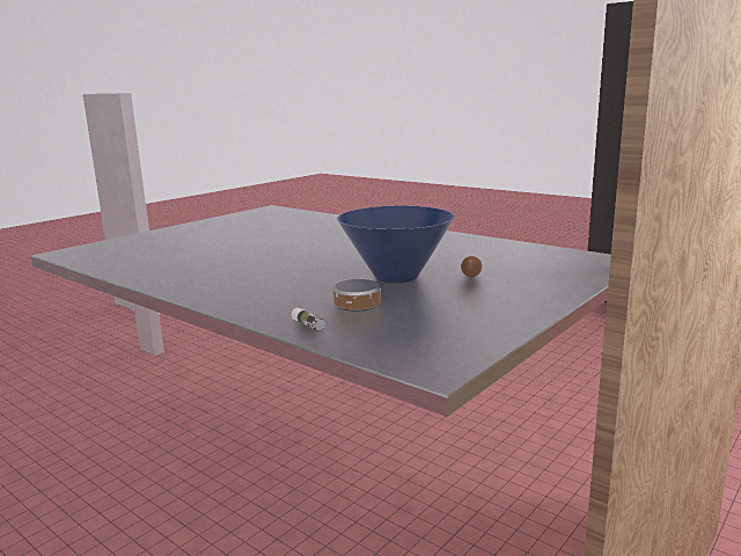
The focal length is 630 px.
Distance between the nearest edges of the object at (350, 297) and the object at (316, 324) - 7 cm
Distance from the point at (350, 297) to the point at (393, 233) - 15 cm
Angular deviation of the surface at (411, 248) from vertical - 31°
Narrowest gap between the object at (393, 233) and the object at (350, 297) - 6 cm
